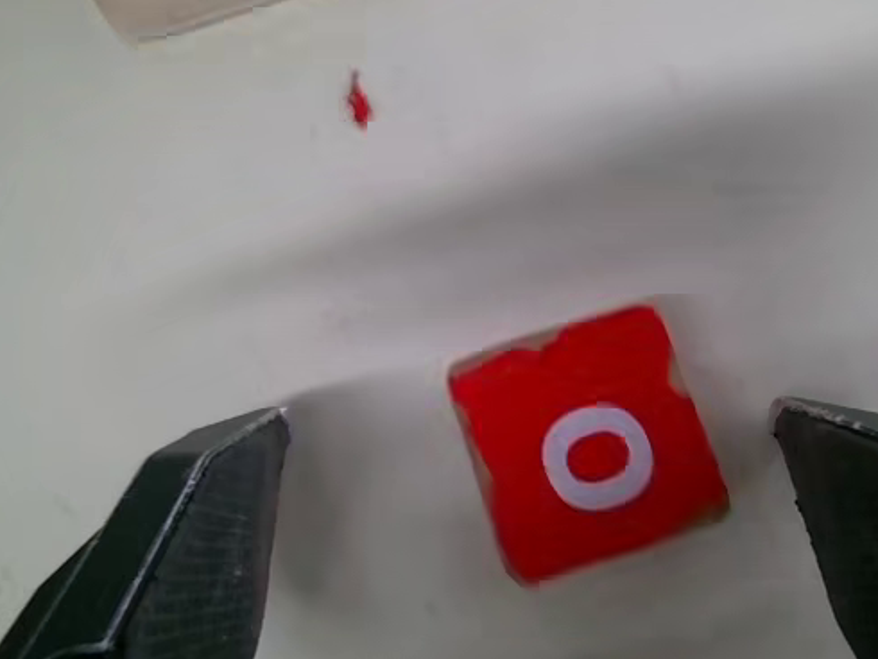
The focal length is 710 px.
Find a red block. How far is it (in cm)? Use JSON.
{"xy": [595, 464], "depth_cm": 9.7}
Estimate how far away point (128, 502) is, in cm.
6.8
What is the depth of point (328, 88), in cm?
11.4
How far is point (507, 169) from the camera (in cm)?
11.2
